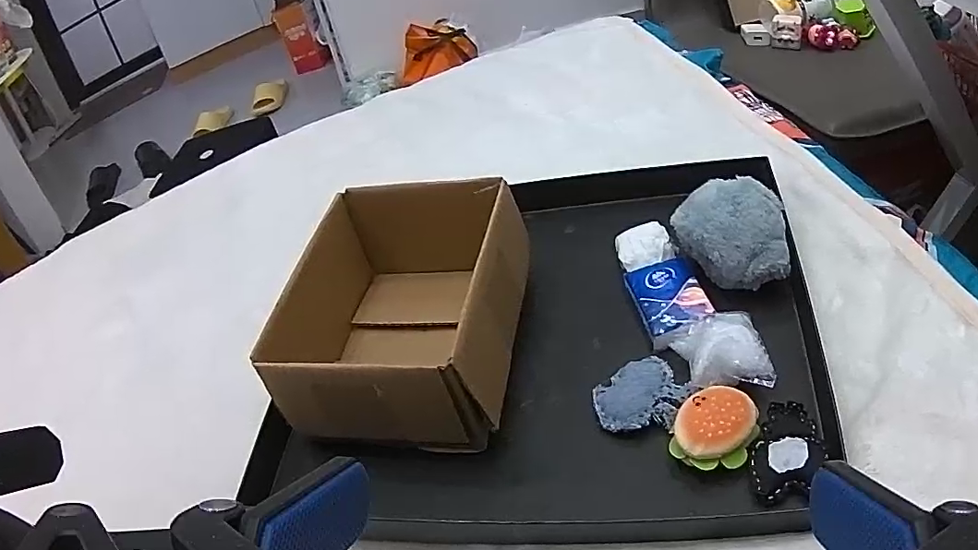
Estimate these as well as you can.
is the blue tissue pack @ <668, 294> over 2 cm wide Answer: Yes
The black tray @ <549, 478> and the blue tissue pack @ <668, 294>: which is further from the camera? Answer: The blue tissue pack
what's the real distance the cardboard box @ <391, 332> to the black tray @ <549, 478>
Give it in cm. Answer: Around 18.7 cm
